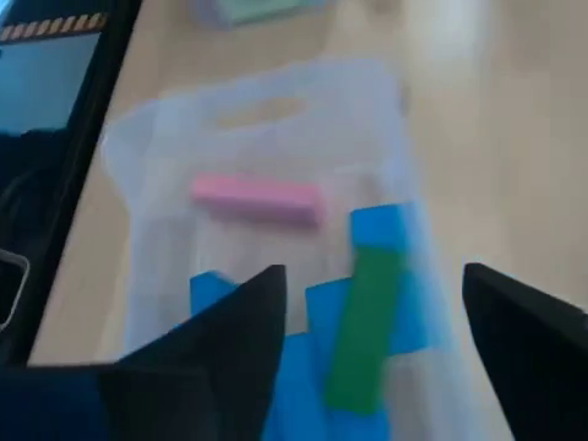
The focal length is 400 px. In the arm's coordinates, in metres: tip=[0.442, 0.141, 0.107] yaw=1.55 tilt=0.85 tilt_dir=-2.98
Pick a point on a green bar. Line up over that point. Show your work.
Green bar: at (365, 324)
Going straight down, the gripper lands at: (395, 343)
Gap right in the picture: about -0.012 m
Gap up in the picture: about 0.008 m
Picture right, in the arm's axes = (cos(yaw), sin(yaw)) = (cos(1.55), sin(1.55)) = (0.021, 1.000)
Picture up, in the arm's axes = (-sin(yaw), cos(yaw)) = (-1.000, 0.021)
Move = gap right * picture right + gap up * picture up = -0.012 * (0.021, 1.000) + 0.008 * (-1.000, 0.021) = (-0.008, -0.012) m
Target = tip + move = (0.442, 0.141) + (-0.008, -0.012) = (0.434, 0.129) m
Distance to move = sqrt((-0.008)^2 + (-0.012)^2) = 0.014 m
Lined up already (within 0.02 m)? 0.014 < 0.02, so yes
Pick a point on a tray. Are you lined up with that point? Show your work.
Tray: at (152, 123)
Going straight down, the gripper lands at: (395, 343)
Gap right in the picture: about -0.170 m
Gap up in the picture: about 0.166 m
Picture right, in the arm's axes = (cos(yaw), sin(yaw)) = (cos(1.55), sin(1.55)) = (0.021, 1.000)
Picture up, in the arm's axes = (-sin(yaw), cos(yaw)) = (-1.000, 0.021)
Move = gap right * picture right + gap up * picture up = -0.170 * (0.021, 1.000) + 0.166 * (-1.000, 0.021) = (-0.170, -0.167) m
Target = tip + move = (0.442, 0.141) + (-0.170, -0.167) = (0.272, -0.026) m
Distance to move = sqrt((-0.170)^2 + (-0.167)^2) = 0.238 m
Lined up (within 0.02 m)? 0.238 >= 0.02, so no
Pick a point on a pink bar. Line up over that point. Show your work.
Pink bar: at (255, 199)
Going straight down, the gripper lands at: (395, 343)
Gap right in the picture: about -0.071 m
Gap up in the picture: about 0.078 m
Picture right, in the arm's axes = (cos(yaw), sin(yaw)) = (cos(1.55), sin(1.55)) = (0.021, 1.000)
Picture up, in the arm's axes = (-sin(yaw), cos(yaw)) = (-1.000, 0.021)
Move = gap right * picture right + gap up * picture up = -0.071 * (0.021, 1.000) + 0.078 * (-1.000, 0.021) = (-0.079, -0.069) m
Target = tip + move = (0.442, 0.141) + (-0.079, -0.069) = (0.363, 0.072) m
Distance to move = sqrt((-0.079)^2 + (-0.069)^2) = 0.105 m
Lined up already (within 0.02 m)? 0.105 >= 0.02, so no
